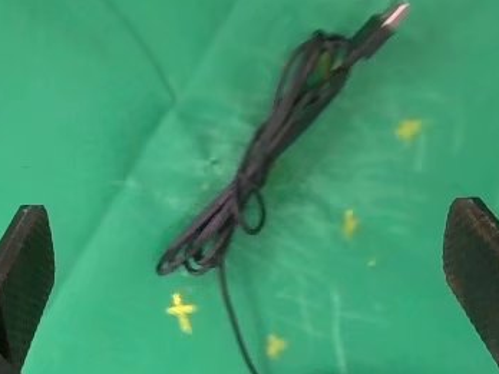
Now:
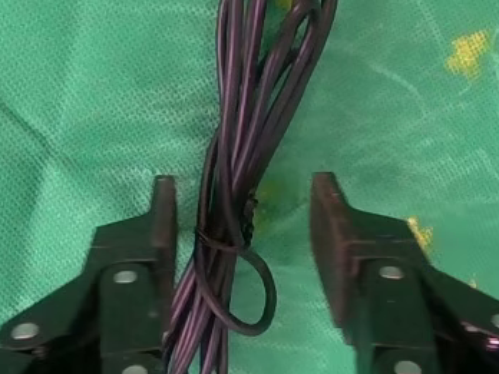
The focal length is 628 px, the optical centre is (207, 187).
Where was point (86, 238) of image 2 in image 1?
[175, 157]
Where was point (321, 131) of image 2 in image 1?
[317, 144]
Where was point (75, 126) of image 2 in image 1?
[192, 96]
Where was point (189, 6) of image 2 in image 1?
[271, 56]
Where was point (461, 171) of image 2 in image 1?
[385, 193]
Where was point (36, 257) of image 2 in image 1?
[145, 157]
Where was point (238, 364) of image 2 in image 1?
[228, 259]
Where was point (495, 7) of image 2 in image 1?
[430, 110]
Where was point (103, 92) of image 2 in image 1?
[212, 83]
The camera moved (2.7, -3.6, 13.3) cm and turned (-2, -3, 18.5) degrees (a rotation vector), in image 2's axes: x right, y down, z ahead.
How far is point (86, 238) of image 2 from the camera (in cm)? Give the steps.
In image 1: (175, 157)
Lens distortion: small
Corrected for the turn = (175, 157) rotated by (2, 3, -18.5) degrees = (196, 142)
Parallax in x = 196 - 86 = 110 px
Pixels from centre = 196 - 207 = -11 px
Depth = (focal length * move right - pixels from centre * move ahead) / parallax = (628 * 2.7 - (-11) * 13.3) / 110 = (1695.6 - (-146.3)) / 110 = 1841.9 / 110 = 16.7 cm
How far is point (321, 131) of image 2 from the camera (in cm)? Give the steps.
In image 1: (317, 144)
Lens distortion: small
Corrected for the turn = (317, 144) rotated by (2, 3, -18.5) degrees = (328, 83)
Parallax in y = 83 - 131 = -48 px
Pixels from centre = 83 - 187 = -104 px
Depth = (focal length * move down - pixels from centre * move ahead) / parallax = (628 * (-3.6) - (-104) * 13.3) / (-48) = (-2260.8 - (-1383.2)) / (-48) = -877.6 / (-48) = 18.3 cm
